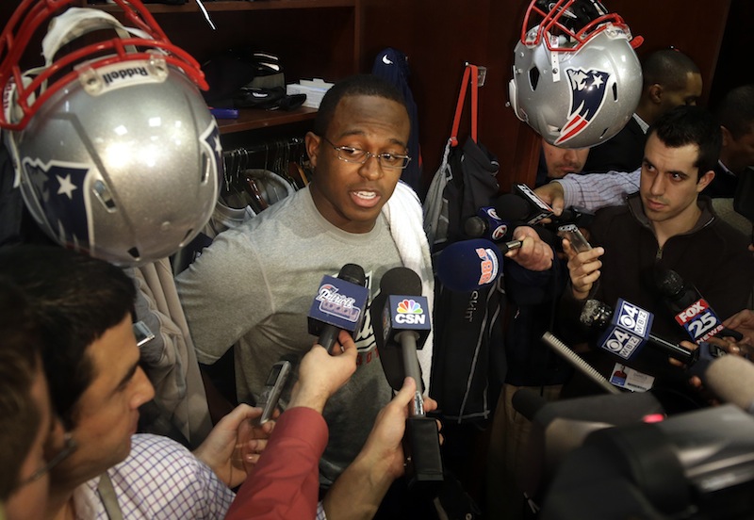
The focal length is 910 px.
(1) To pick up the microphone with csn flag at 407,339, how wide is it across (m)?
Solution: Looks like 0.05 meters.
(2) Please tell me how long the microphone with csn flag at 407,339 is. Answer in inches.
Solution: Roughly 13 inches.
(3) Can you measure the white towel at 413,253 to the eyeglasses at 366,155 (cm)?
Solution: Around 23 centimeters.
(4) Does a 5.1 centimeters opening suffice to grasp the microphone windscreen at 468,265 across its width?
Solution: No.
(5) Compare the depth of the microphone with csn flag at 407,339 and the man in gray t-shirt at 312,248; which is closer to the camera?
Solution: Closer: the microphone with csn flag
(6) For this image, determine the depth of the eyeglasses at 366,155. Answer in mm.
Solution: The eyeglasses at 366,155 sits about 1599 millimeters away.
